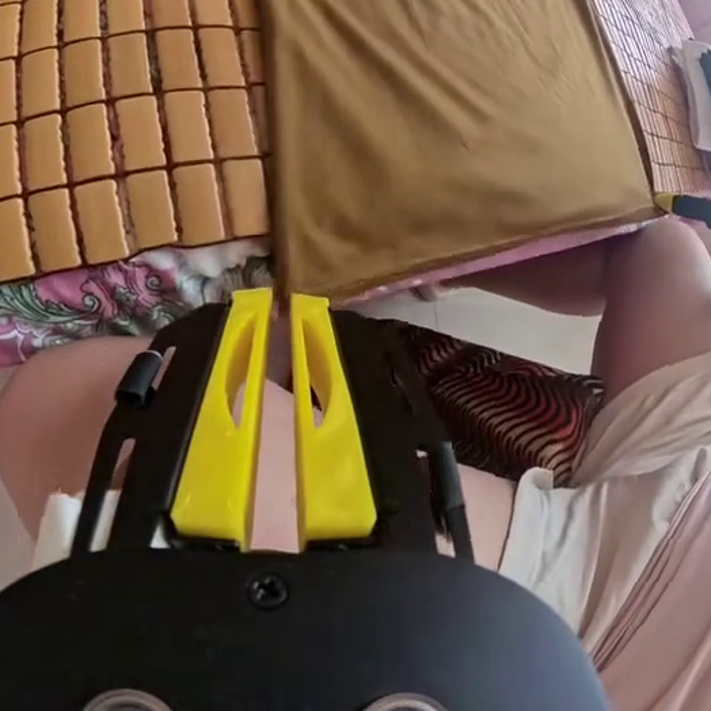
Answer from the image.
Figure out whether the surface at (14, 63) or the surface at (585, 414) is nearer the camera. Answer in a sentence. Of the surface at (585, 414) and the surface at (14, 63), the camera is closer to the surface at (14, 63).
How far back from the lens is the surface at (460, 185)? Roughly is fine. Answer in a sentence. The surface at (460, 185) sits 0.25 m from the camera.
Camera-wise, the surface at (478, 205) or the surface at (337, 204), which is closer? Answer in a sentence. Of the surface at (478, 205) and the surface at (337, 204), the shallower in depth is the surface at (337, 204).
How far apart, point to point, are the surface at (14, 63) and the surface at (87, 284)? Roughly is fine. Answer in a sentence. As the crow flies, the surface at (14, 63) to the surface at (87, 284) is 0.14 m.
